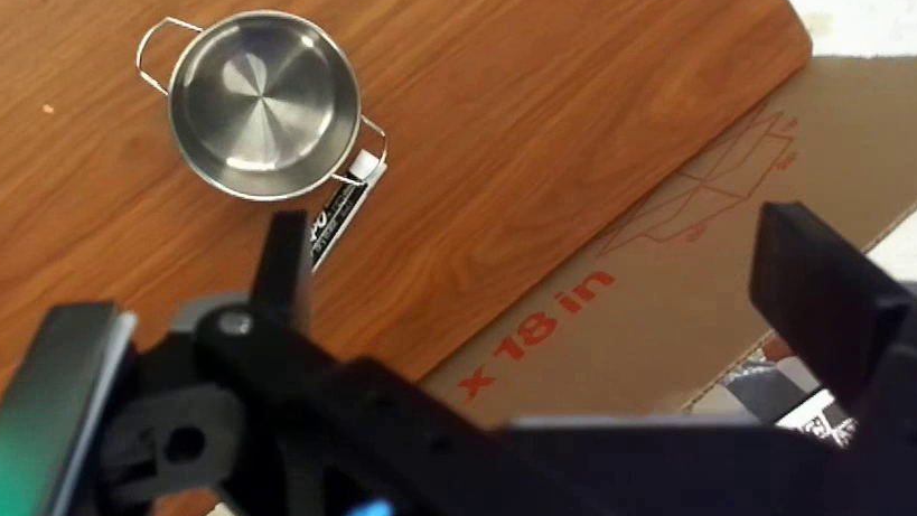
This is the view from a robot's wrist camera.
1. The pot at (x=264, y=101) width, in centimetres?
9.7 centimetres
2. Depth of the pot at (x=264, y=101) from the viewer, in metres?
0.467 metres
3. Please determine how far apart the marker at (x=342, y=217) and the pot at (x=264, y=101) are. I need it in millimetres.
81 millimetres
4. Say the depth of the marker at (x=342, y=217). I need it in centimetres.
48.0 centimetres
